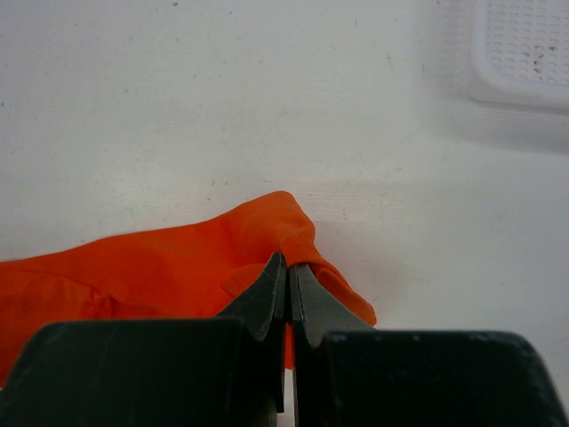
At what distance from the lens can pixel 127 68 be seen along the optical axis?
42.7cm

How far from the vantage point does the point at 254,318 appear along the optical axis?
8.0 cm

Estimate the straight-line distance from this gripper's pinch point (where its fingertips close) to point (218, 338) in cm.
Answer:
11.6

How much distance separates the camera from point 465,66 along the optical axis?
40.8cm

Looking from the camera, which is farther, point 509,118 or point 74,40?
point 74,40

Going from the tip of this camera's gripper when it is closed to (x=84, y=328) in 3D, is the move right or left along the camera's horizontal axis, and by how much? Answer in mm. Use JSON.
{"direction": "left", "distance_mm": 19}

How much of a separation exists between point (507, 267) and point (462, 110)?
7.29 inches

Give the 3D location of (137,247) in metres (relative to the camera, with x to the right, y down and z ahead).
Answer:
(-0.169, 0.031, 0.382)

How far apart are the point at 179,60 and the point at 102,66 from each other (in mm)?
97

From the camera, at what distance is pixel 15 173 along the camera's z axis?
421mm

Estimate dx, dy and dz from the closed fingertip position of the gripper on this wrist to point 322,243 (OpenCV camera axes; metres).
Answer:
(0.036, 0.009, 0.247)

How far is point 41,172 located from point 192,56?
23.1cm

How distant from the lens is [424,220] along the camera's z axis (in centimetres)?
39.4

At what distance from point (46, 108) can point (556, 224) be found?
2.027ft

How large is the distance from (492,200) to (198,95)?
0.36 meters

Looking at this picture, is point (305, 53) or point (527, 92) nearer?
point (527, 92)

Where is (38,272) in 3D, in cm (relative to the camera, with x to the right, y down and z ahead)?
(-28.9, 6.1, 39.4)

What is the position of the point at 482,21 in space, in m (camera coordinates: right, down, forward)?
(0.169, -0.174, 0.305)

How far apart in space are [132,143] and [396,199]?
12.54 inches

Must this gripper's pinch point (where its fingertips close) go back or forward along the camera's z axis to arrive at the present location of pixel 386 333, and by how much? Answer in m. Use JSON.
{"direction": "back", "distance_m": 0.116}

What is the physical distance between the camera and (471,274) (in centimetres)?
38.7

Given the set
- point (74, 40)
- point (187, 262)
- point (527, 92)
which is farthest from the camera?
point (74, 40)

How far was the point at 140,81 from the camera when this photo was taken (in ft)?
1.39

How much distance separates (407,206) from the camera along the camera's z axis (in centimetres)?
39.7

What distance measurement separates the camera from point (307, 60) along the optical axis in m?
0.42

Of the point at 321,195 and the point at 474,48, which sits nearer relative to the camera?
the point at 474,48

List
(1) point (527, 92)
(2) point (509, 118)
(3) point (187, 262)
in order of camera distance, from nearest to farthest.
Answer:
(1) point (527, 92) → (3) point (187, 262) → (2) point (509, 118)
